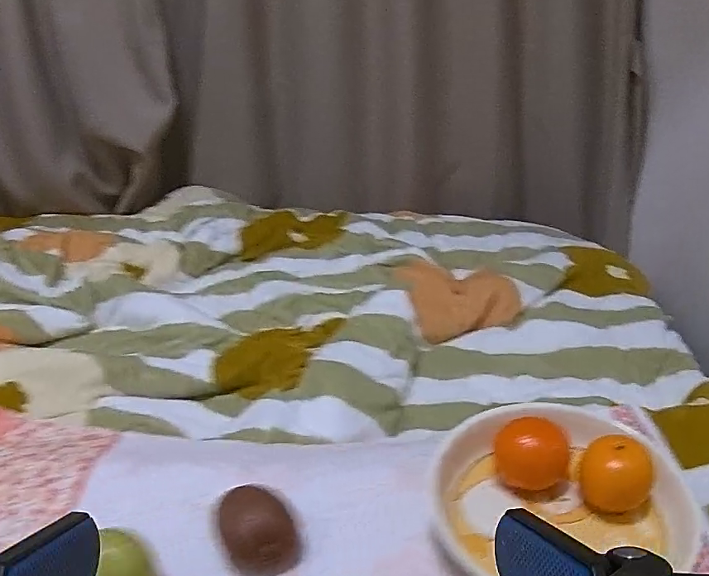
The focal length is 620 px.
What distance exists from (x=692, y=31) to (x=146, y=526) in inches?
51.14

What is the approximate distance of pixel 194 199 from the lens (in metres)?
1.397

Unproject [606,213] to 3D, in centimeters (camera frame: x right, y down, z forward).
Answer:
(63.4, -20.2, 146.4)

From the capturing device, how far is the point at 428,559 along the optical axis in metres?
0.376

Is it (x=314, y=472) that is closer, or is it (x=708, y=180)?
(x=314, y=472)

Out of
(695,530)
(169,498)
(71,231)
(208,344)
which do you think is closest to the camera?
(695,530)

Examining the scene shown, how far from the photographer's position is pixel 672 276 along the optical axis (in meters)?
1.242

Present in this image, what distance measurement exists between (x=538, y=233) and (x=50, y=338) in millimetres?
1023

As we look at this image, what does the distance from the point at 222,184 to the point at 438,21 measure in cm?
65.6

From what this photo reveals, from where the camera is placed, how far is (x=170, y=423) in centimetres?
77.0

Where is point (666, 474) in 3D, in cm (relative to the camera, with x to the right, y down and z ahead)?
(23.6, 13.0, 40.6)

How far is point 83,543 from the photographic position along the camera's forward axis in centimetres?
12.0

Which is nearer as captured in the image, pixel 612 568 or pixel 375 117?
pixel 612 568

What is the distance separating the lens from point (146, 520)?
39.4 centimetres

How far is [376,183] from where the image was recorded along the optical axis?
5.048 feet

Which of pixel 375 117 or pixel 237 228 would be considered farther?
pixel 375 117

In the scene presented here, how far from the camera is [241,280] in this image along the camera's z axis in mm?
1114

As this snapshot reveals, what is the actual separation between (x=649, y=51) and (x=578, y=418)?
1.150 meters

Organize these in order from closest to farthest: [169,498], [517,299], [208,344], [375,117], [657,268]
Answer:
1. [169,498]
2. [208,344]
3. [517,299]
4. [657,268]
5. [375,117]

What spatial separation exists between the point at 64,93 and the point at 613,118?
127.7cm

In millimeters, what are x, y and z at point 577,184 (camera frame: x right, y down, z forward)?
(581, -281, 1528)

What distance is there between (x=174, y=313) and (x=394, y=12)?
2.798 ft

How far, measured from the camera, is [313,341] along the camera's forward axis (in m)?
0.901
